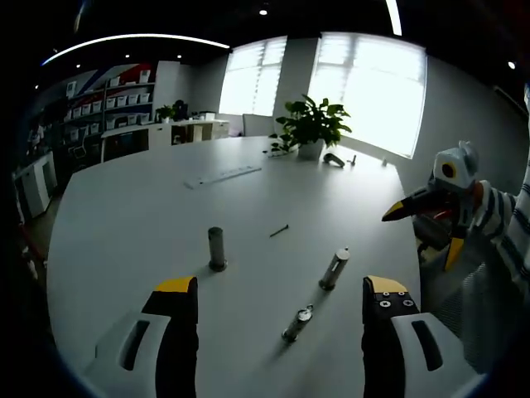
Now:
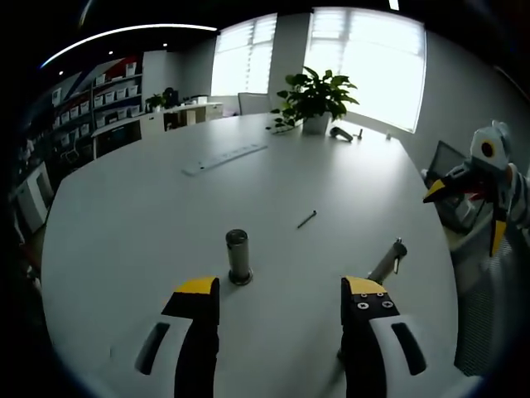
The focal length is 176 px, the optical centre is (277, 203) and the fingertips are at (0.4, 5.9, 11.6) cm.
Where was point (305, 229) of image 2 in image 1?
[278, 238]
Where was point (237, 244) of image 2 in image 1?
[215, 236]
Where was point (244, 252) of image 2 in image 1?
[220, 243]
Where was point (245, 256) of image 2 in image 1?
[220, 247]
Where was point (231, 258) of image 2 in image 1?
[211, 247]
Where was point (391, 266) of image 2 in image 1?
[336, 270]
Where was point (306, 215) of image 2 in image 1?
[280, 228]
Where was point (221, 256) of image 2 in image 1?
[206, 250]
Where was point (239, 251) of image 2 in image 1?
[216, 242]
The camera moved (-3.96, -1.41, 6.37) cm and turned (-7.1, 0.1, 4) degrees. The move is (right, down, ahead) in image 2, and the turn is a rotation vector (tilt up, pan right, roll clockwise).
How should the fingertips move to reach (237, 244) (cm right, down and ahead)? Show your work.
Match in image 1: (215, 236)
Lens distortion: small
Corrected for the turn = (215, 236) rotated by (7.1, -0.1, -4) degrees = (217, 218)
Disparity in y = 218 - 244 = -26 px
Pixels from centre = 218 - 203 = 15 px
Depth = (focal length × move down - pixels from centre × move ahead) / disparity = (176 × (-1.41) - 15 × 6.37) / (-26) = (-248.16 - 95.55) / (-26) = -343.71 / (-26) = 13.2 cm
Right of the camera ≈ -3.1 cm
Down from the camera ≈ 3.2 cm
Offset = (right, down, depth) - fingertips = (-3.1, 3.2, 13.2) - (0.4, 5.9, 11.6) = (-3.5, -2.7, 1.6) cm
Between the fingers? no
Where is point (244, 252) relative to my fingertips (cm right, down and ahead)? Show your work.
Match in image 1: (220, 243)
Lens distortion: too large to triangulate
Depth ≈ 15.0 cm
Right of the camera ≈ -2.9 cm
Down from the camera ≈ 4.3 cm
Offset = (right, down, depth) - fingertips = (-2.9, 4.3, 15.0) - (0.4, 5.9, 11.6) = (-3.3, -1.6, 3.4) cm
Between the fingers? no
